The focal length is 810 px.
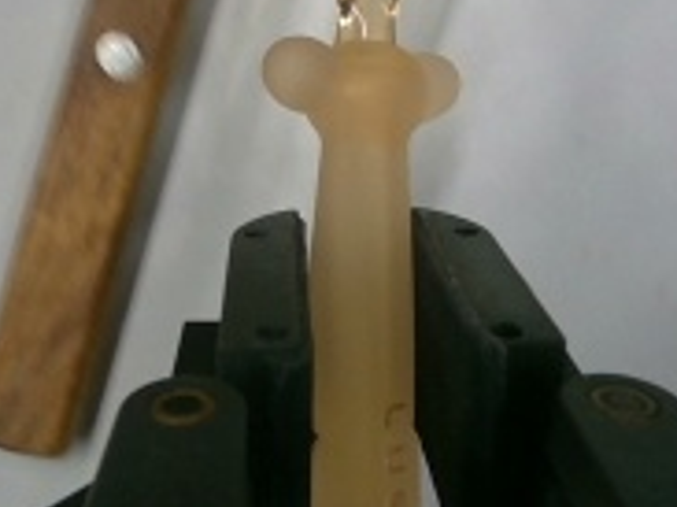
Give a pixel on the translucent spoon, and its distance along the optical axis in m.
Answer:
[360,334], 0.091 m

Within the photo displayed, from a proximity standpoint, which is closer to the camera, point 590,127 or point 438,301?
point 438,301

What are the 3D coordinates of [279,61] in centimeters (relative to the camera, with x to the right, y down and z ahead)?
(-0.7, -2.3, 9.7)

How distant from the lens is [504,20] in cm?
12.7

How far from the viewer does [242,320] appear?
0.080 m

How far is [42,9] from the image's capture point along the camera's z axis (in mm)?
123

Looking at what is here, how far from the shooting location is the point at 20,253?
4.58 inches

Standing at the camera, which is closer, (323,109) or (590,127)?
(323,109)

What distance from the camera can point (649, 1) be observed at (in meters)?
0.128

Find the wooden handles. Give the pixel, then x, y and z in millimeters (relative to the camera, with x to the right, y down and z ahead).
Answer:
(79, 149), at (-38, -15, 115)

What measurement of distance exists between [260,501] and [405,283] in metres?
0.030

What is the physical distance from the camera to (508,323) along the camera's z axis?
3.04 inches

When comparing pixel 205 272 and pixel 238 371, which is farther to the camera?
pixel 205 272

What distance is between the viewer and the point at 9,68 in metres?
0.123

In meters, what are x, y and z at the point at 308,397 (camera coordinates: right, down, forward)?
(-0.003, 0.014, 0.077)

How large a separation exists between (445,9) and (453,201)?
3.0cm

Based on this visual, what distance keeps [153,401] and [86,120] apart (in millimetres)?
58

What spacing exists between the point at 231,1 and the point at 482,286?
0.220 feet

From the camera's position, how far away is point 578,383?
0.076 meters
